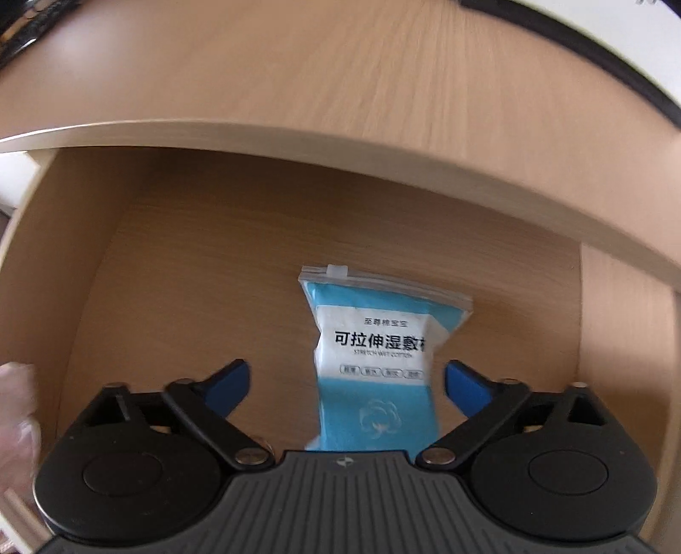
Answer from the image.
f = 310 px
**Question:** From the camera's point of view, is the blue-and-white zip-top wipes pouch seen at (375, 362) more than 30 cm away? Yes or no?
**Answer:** No.

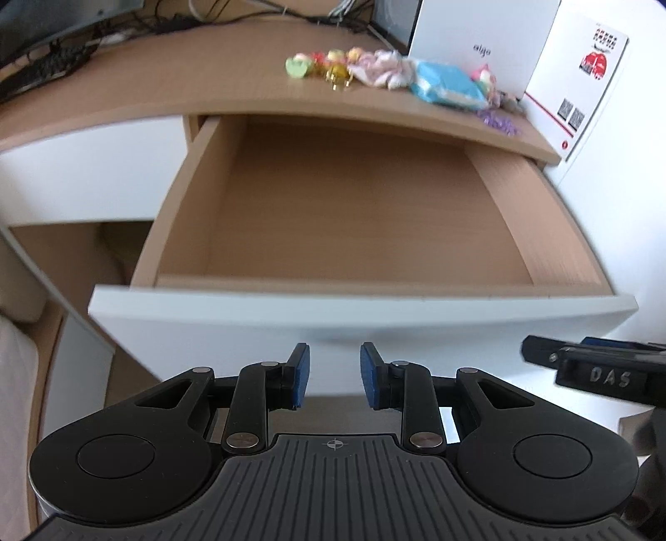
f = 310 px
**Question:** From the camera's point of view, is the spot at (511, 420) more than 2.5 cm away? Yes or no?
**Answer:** Yes.

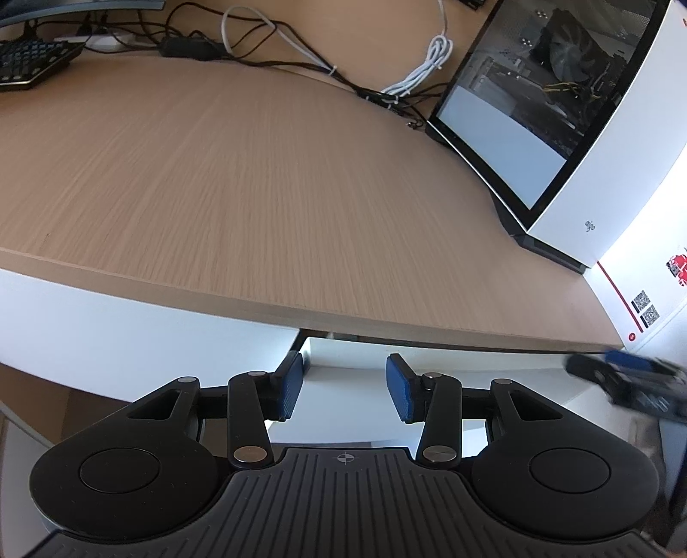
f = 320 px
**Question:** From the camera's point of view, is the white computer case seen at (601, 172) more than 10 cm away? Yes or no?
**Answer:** Yes.

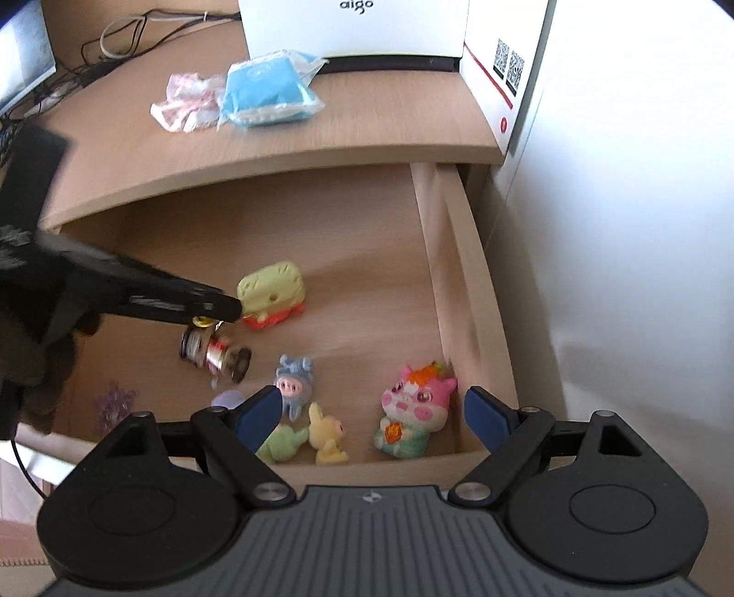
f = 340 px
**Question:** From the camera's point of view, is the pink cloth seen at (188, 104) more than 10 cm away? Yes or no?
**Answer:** Yes.

